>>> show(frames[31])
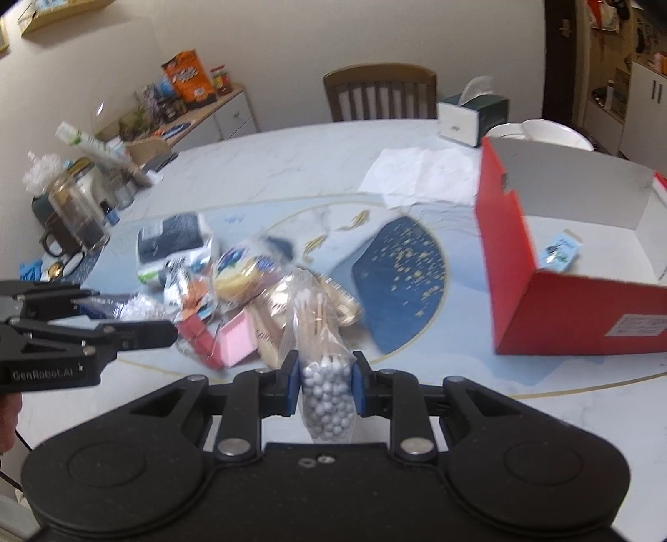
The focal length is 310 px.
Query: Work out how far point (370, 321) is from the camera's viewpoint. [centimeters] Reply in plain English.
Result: Looks like 29.2 centimeters.
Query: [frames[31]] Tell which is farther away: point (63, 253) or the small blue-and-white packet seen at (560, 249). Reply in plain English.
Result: That would be point (63, 253).
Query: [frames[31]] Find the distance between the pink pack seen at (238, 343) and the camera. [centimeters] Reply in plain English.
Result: It's roughly 29.4 centimeters from the lens.
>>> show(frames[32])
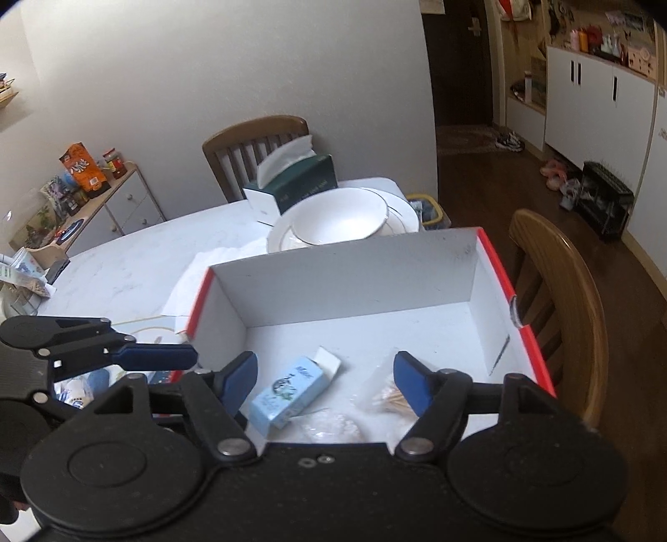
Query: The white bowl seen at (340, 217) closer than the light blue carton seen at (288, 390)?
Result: No.
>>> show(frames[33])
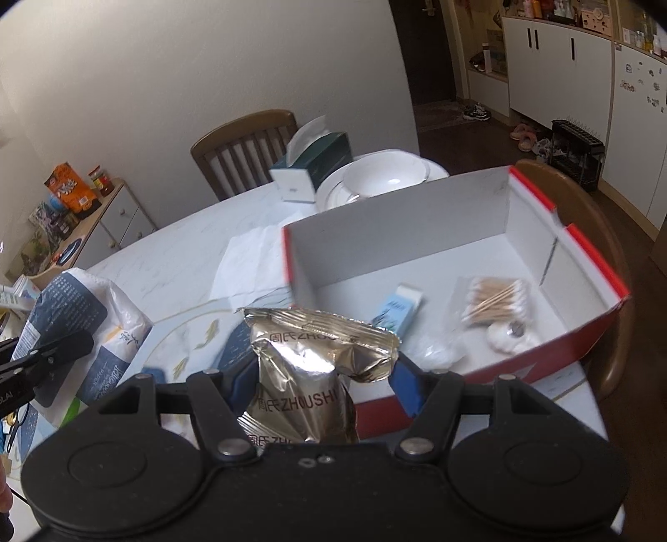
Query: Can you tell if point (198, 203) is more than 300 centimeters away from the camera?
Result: No.
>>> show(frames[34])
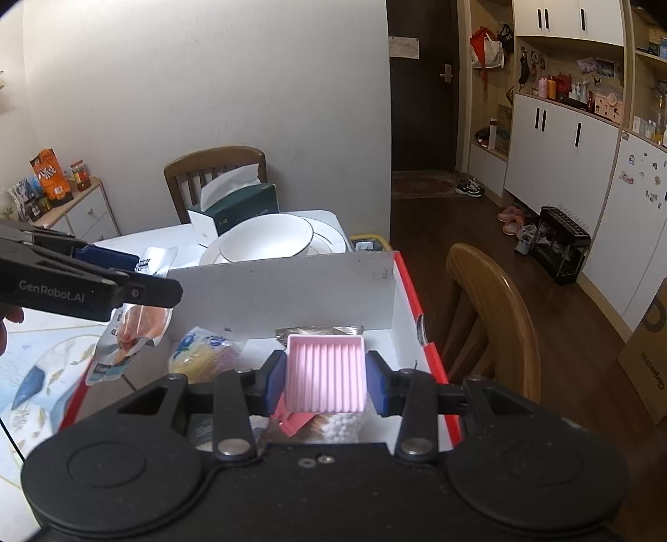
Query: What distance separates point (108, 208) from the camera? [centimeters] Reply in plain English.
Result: That's 115.2 centimeters.
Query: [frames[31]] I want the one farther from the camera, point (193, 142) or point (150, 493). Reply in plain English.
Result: Point (193, 142), by depth.
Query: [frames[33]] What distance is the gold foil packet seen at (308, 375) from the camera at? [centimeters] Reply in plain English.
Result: The gold foil packet seen at (308, 375) sits about 12.6 centimeters away.
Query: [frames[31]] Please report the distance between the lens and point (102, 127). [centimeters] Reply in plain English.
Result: Point (102, 127) sits about 75.7 centimeters away.
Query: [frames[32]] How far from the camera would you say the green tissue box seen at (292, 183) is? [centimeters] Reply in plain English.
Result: Estimated at 48.6 centimeters.
